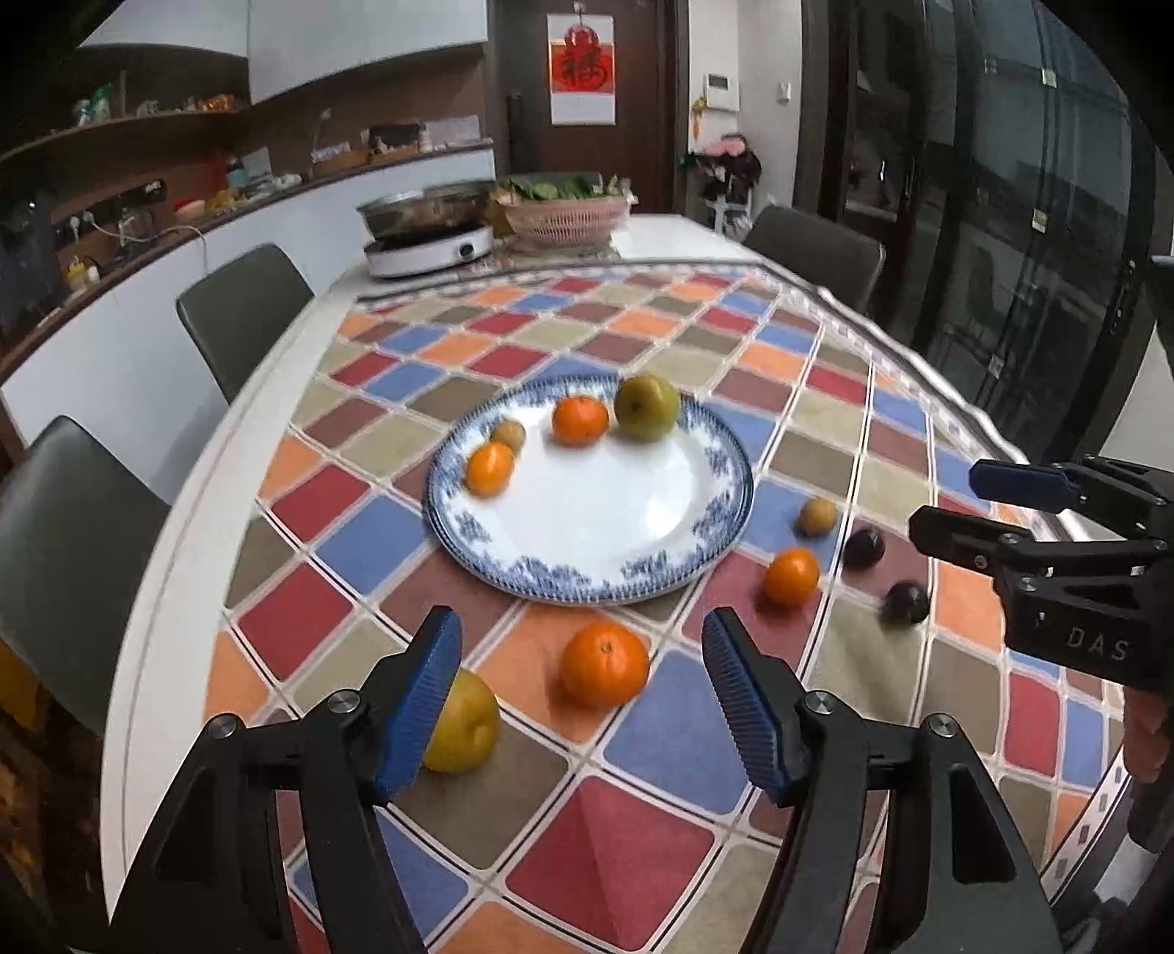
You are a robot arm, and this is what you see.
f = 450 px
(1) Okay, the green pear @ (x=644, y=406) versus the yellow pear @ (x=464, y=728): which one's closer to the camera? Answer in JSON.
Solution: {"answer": "yellow pear"}
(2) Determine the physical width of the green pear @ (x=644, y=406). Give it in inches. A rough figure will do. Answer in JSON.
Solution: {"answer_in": 2}
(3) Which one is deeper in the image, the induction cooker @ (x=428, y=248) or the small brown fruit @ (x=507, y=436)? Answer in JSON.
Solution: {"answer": "induction cooker"}
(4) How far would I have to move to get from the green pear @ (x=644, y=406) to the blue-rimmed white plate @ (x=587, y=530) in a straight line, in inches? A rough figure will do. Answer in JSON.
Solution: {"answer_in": 4}
